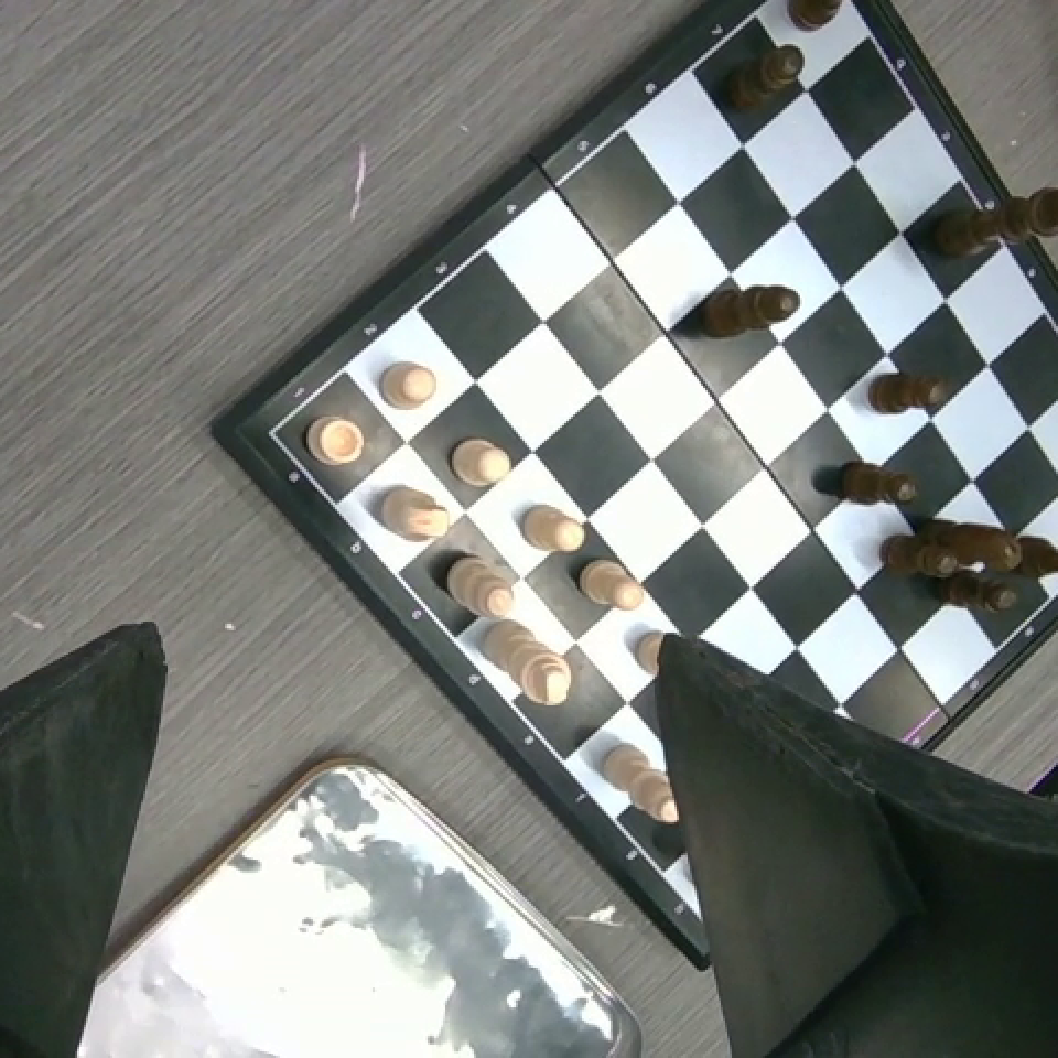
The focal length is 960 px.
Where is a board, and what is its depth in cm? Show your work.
Pixel: (724, 444)
Opposite edges: (454, 699), (941, 258)
Span in the image = √((941 - 454)² + (699 - 258)²) = 657 px
Real span ≈ 24.5 cm
Distance from the camera = focal length × real span / span in the image = 960 × 24.5 / 657 = 35.8 cm
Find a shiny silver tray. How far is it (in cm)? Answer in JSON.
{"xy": [371, 948], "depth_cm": 35.8}
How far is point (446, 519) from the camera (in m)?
0.293
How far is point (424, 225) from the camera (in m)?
0.333
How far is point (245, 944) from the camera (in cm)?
34.9
